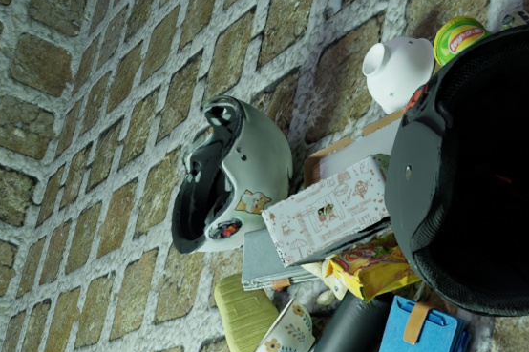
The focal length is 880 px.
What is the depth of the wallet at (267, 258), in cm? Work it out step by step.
Opposite edges: (241, 277), (318, 277)
Actual size ≈ 11.6 cm
Size in pixels = 318 − 241 = 77 px
Depth = focal length × actual size / size in pixels = 880 × 11.6 / 77 = 132.6 cm
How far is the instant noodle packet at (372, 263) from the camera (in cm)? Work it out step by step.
Opposite edges: (324, 275), (398, 246)
Actual size ≈ 9.6 cm
Size in pixels = √((398 − 324)² + (275 − 246)²) = 79 px
Depth = focal length × actual size / size in pixels = 880 × 9.6 / 79 = 106.9 cm
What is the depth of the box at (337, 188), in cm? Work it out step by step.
Opposite edges: (261, 212), (396, 134)
Actual size ≈ 20.4 cm
Size in pixels = √((396 − 261)² + (212 − 134)²) = 156 px
Depth = focal length × actual size / size in pixels = 880 × 20.4 / 156 = 115.1 cm
